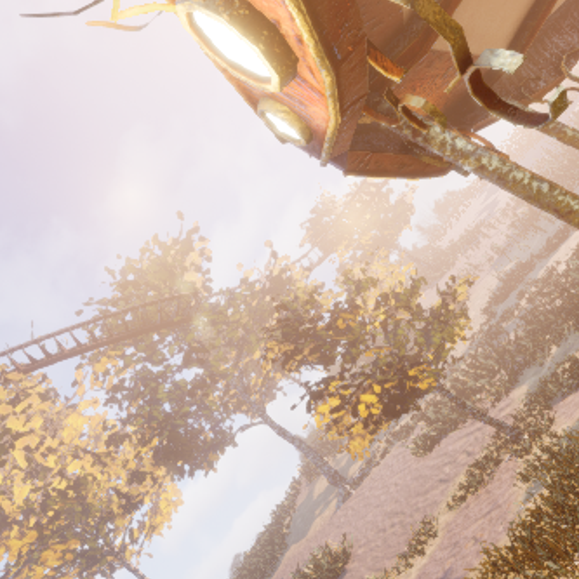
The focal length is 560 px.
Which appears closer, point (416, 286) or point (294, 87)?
point (294, 87)

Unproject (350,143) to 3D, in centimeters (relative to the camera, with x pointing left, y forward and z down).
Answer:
(-23, 266, -60)

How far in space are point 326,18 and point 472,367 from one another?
25546mm

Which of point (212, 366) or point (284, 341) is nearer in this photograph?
point (284, 341)

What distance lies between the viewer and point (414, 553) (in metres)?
16.3

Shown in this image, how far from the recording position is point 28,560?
30.7 metres

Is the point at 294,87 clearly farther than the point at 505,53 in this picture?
Yes

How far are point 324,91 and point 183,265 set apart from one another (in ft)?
114

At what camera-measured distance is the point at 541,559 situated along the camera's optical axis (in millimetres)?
7596

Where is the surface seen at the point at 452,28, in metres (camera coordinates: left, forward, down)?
(-0.36, 1.54, -0.59)

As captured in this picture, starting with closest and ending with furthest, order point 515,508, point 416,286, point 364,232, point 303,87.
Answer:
point 303,87
point 515,508
point 416,286
point 364,232

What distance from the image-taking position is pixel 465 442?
1992 cm

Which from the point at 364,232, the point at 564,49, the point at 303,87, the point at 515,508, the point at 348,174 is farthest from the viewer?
the point at 364,232

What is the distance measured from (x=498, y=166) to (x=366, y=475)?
2984cm

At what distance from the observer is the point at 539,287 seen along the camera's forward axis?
2714 centimetres

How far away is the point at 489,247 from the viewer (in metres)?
43.6

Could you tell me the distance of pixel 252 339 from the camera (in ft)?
110

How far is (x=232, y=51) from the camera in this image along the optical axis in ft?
5.93

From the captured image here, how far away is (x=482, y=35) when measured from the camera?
137 inches

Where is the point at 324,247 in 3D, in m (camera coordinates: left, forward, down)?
(-2.61, 51.86, -3.14)

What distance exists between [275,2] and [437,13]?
383 mm

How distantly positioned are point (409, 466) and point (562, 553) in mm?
16764

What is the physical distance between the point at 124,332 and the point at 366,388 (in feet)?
61.9
